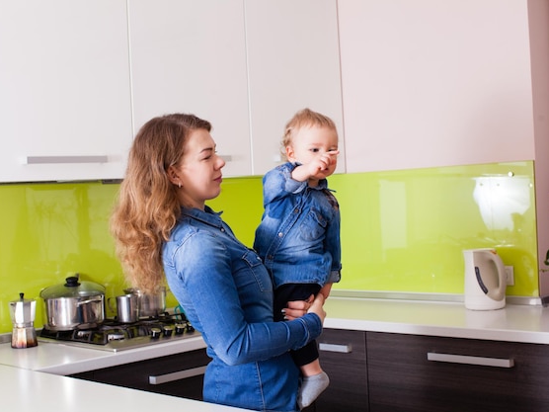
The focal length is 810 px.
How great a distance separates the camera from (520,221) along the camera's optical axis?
303cm

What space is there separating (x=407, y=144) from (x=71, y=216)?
1373mm

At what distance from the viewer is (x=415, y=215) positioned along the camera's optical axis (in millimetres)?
3334

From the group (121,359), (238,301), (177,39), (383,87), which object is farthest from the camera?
(383,87)

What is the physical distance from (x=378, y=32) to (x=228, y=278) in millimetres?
2074

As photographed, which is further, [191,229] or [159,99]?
[159,99]

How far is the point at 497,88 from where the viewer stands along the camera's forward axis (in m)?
3.08

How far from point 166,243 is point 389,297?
1.85 metres

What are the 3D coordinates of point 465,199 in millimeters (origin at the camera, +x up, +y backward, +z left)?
(27, -3180, -746)

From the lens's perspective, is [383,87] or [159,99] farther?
[383,87]

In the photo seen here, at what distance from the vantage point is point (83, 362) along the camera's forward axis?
7.80 ft

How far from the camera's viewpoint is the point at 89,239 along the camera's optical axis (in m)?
3.09

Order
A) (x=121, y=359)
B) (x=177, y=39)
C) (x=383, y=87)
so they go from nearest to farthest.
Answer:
1. (x=121, y=359)
2. (x=177, y=39)
3. (x=383, y=87)

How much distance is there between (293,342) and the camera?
1754 mm

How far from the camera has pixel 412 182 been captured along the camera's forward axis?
334cm

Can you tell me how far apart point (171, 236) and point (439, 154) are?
69.9 inches

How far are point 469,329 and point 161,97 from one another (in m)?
1.31

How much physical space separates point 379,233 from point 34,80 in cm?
160

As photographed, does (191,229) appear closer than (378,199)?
Yes

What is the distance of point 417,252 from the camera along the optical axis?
10.9 ft

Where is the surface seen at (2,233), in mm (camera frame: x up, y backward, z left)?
(-97, -2842, 951)

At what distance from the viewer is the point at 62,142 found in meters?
2.58

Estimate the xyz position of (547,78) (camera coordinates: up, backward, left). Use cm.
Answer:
(49, -310, -104)
